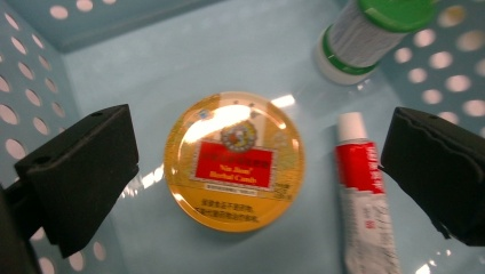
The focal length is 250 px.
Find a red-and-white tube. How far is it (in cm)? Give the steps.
Location: (363, 193)
Edges: (340, 199), (383, 191)
Apparent span = sqrt((383 - 340)**2 + (199 - 191)**2) = 44 px
Physical span ~ 2.2 cm
Depth = focal length * physical span / apparent span = 250 * 2.2 / 44 = 12.5 cm
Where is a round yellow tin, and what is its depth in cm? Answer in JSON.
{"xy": [235, 159], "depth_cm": 12.2}
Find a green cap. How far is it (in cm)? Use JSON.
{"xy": [400, 10], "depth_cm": 11.5}
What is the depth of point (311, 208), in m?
0.141
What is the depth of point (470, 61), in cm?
12.0
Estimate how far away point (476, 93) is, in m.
0.122
